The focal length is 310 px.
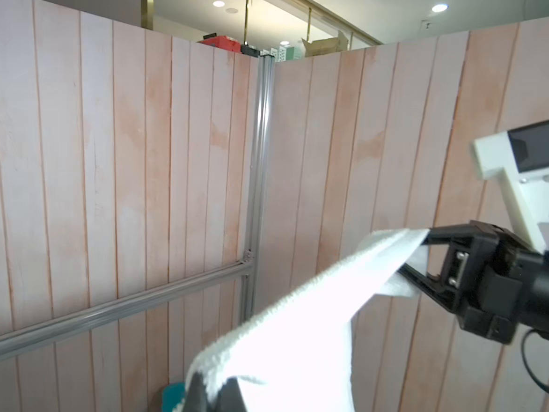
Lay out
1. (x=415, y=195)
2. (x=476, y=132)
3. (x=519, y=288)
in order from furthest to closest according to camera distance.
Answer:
(x=415, y=195) → (x=476, y=132) → (x=519, y=288)

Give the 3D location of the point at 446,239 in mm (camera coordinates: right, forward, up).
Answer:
(139, 297, -26)

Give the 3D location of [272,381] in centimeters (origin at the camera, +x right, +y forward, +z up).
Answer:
(-0.2, 11.2, -5.7)

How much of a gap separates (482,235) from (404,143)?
0.501 metres

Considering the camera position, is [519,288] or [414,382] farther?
[414,382]

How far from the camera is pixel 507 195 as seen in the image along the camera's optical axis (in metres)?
0.282

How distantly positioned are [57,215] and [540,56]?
0.892 metres

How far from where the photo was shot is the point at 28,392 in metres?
0.545

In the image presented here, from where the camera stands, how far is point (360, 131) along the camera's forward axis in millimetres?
794

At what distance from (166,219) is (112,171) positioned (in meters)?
0.180

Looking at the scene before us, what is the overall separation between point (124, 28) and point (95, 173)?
0.940 feet

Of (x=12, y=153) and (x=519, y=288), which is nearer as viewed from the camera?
(x=519, y=288)

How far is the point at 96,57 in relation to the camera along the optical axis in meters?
0.565

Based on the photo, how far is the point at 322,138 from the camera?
846mm

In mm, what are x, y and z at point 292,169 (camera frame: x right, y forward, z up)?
(41, 900, 93)

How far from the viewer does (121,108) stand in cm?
62.0

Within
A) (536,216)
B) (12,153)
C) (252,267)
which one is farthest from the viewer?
(252,267)

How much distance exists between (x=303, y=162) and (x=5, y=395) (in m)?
0.824

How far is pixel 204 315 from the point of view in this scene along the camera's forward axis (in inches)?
35.70

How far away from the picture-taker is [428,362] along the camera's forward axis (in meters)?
0.754

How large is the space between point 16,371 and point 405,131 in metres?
0.916

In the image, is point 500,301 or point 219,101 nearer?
point 500,301

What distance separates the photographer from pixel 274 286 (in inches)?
38.25
